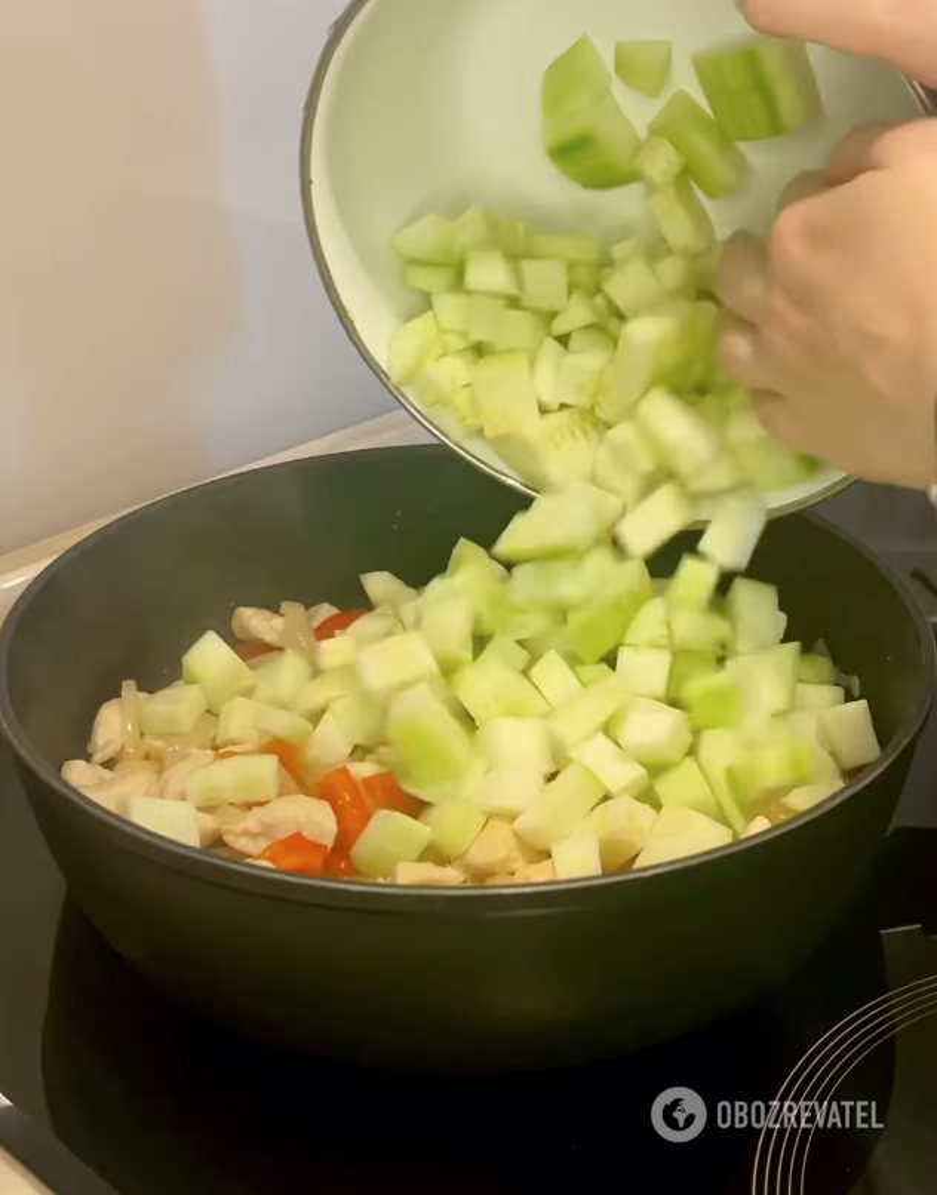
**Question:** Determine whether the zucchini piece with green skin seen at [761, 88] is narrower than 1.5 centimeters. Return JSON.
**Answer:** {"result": false}

